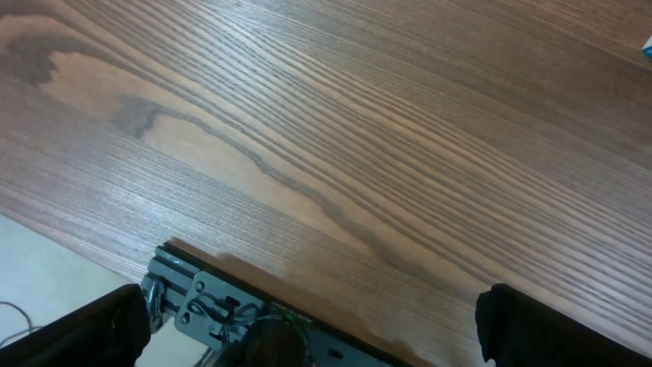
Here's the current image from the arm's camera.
Q1. Tell me how far into the scene point 414,304 sits, measured from the camera.
A1. I'd say 35.4 cm.

Q2. depth from camera for point 529,184
A2. Its depth is about 33.8 cm.

Q3. What distance is point 511,142 from the camera at?
A3. It's about 33.6 cm away.

Q4. So how far away from us is point 260,107 in this picture?
A4. The camera is 34.9 cm from point 260,107.

Q5. Please tell me the depth of point 9,256 as seen from the camera.
A5. It's about 38.3 cm away.

Q6. Depth estimate for point 392,36, please.
A6. It's 33.6 cm away.

